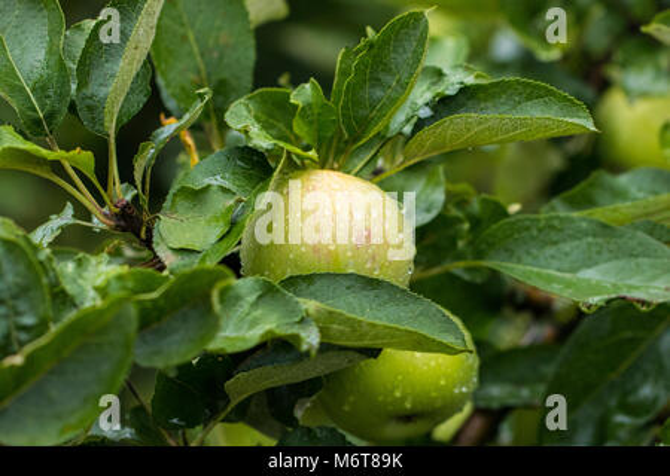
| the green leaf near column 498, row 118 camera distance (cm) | 47.7 |
